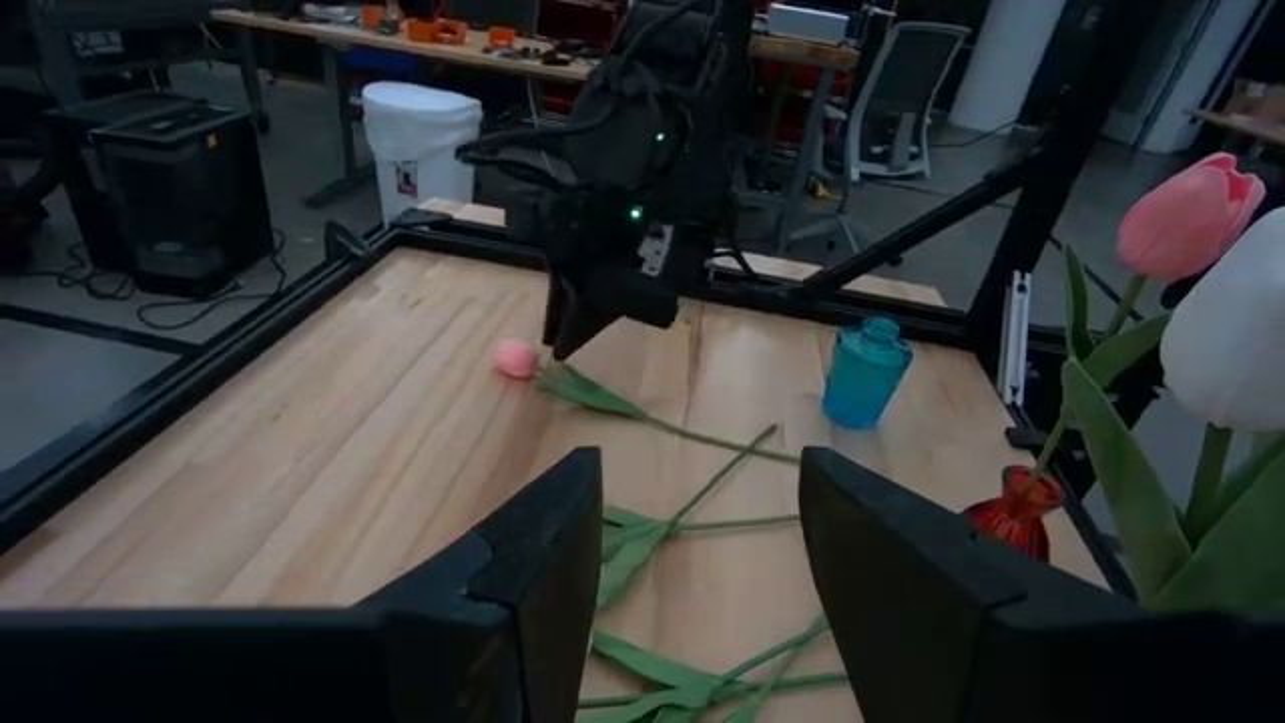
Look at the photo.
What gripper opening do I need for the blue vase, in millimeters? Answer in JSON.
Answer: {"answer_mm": 61}
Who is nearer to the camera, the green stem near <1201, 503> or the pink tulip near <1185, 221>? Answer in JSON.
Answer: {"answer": "green stem"}
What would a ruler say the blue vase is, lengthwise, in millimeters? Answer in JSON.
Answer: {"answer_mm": 106}
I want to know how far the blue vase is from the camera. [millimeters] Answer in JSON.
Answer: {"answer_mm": 572}
